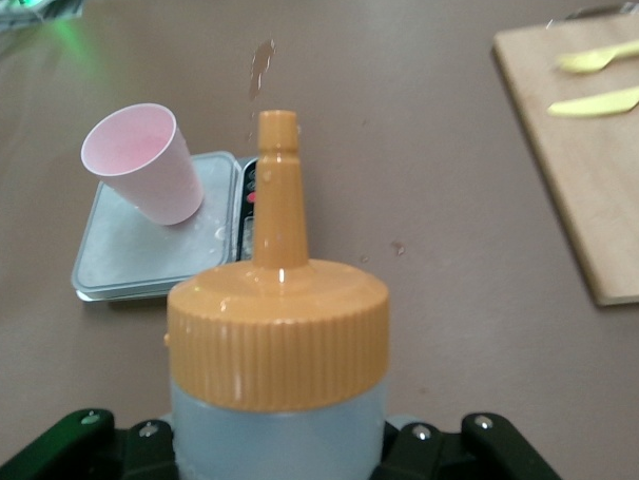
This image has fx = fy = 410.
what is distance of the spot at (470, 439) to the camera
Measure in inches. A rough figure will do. Relative to the camera, the spot at (470, 439) sits at a depth of 4 inches.
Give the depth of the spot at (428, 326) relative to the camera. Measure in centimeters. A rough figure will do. Looking through the camera, the spot at (428, 326) is about 32 centimeters away.
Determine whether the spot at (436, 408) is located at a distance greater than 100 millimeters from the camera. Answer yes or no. yes
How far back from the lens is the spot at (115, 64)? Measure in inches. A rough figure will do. The spot at (115, 64) is at a depth of 23 inches.
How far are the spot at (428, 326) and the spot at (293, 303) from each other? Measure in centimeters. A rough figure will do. The 3D distance between the spot at (428, 326) and the spot at (293, 303) comes to 26 centimeters.
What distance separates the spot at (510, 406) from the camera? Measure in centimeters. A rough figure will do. The camera is separated from the spot at (510, 406) by 29 centimeters.
